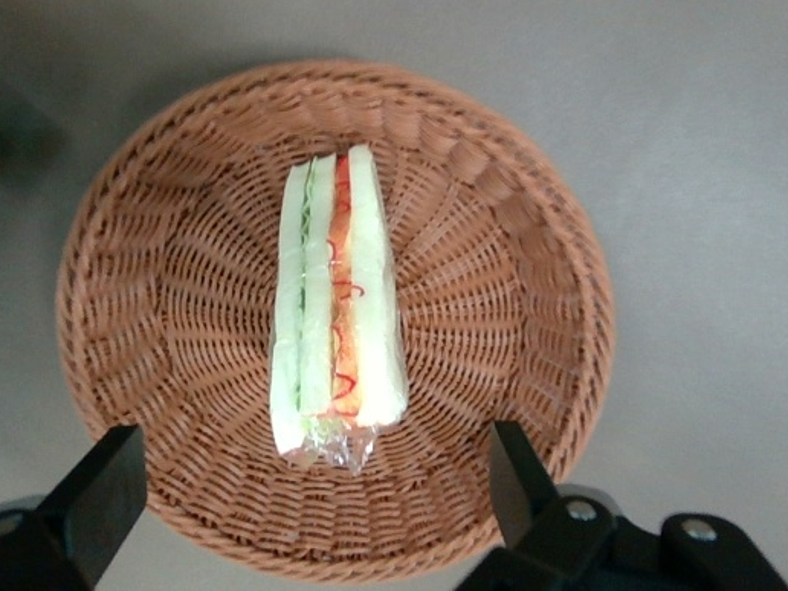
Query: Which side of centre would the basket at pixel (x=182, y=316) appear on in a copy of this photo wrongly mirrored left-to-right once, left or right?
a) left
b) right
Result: b)
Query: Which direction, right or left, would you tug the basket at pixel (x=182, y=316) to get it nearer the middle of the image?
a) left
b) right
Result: b)
